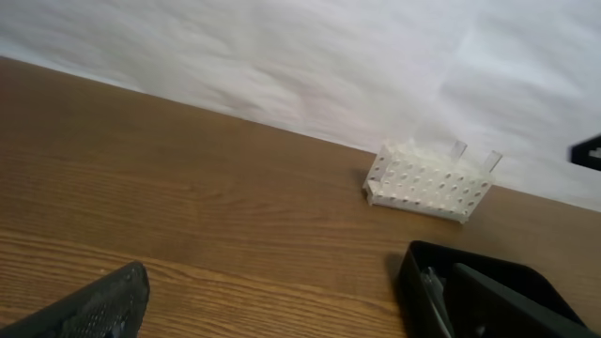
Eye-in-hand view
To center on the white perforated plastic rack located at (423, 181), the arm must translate right.
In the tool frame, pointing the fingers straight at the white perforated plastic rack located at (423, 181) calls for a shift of 17.7cm to the right and 15.2cm down.
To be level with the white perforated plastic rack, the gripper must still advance 35.3cm.
